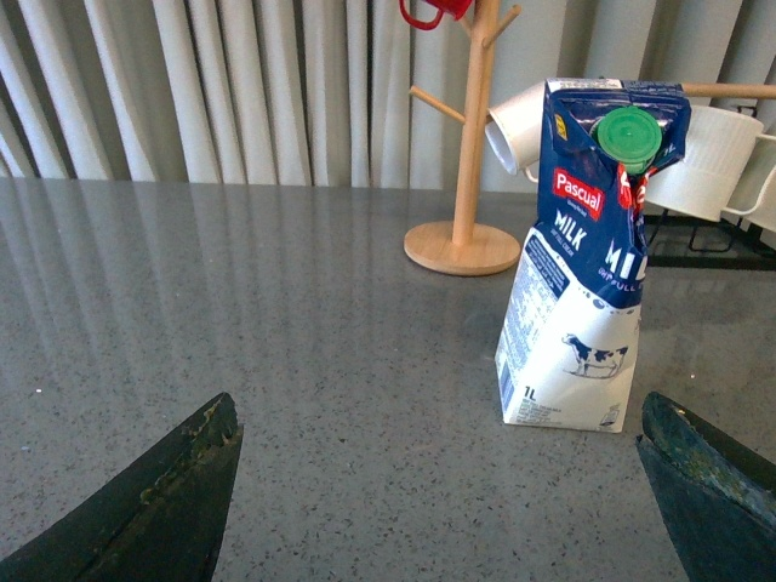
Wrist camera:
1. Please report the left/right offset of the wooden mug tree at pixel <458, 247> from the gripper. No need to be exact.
right by 3 in
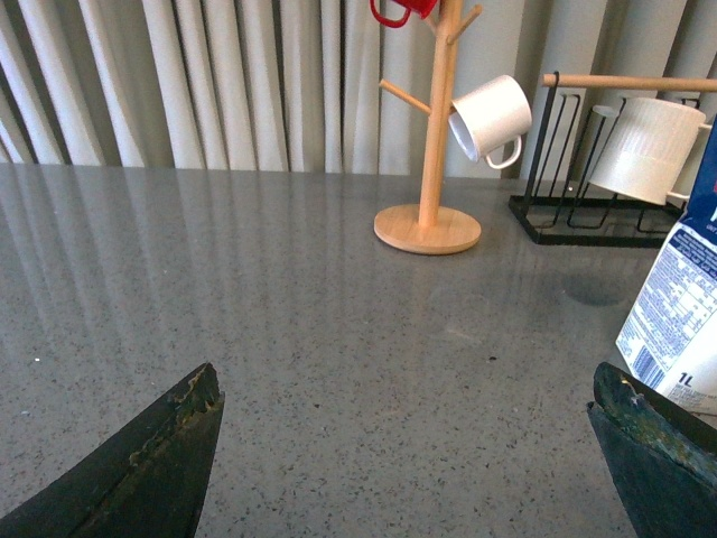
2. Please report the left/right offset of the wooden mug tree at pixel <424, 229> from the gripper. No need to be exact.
right by 3 in
